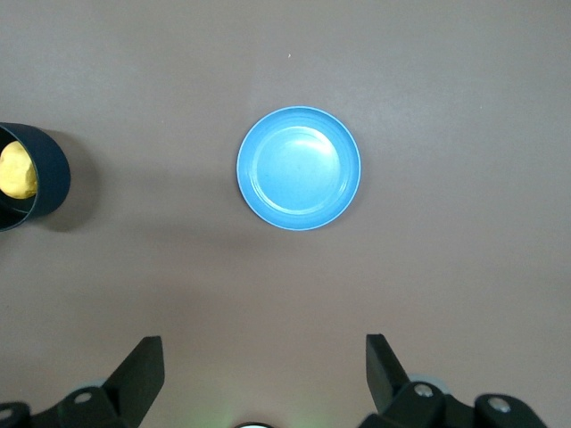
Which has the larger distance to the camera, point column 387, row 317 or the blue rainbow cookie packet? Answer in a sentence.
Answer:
I don't see the blue rainbow cookie packet anywhere in the frame.
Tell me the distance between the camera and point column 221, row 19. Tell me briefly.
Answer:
Somewhere near 0.531 m.
